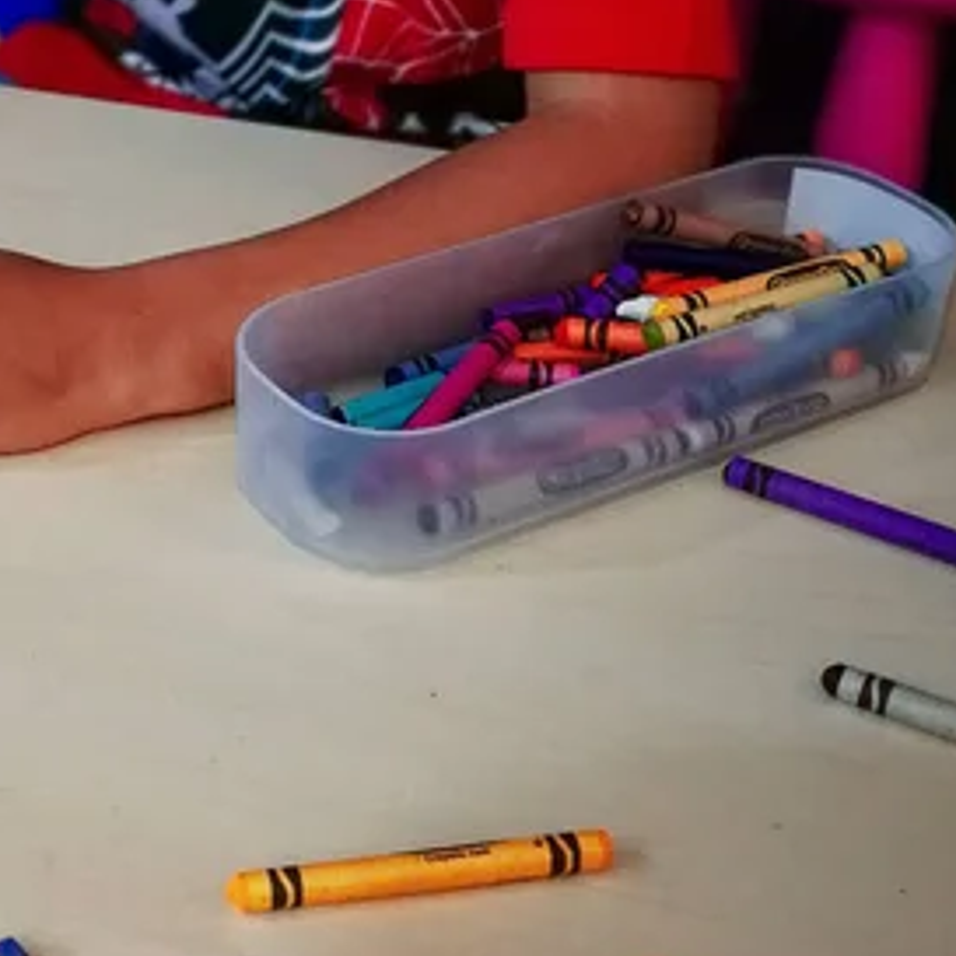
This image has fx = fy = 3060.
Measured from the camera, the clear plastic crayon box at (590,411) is 73.3 cm away.
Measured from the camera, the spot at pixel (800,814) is 66.2 cm away.
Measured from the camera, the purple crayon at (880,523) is 73.4 cm away.
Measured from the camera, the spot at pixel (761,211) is 82.4 cm away.
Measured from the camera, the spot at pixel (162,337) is 77.6 cm away.
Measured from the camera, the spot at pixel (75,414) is 77.2 cm away.
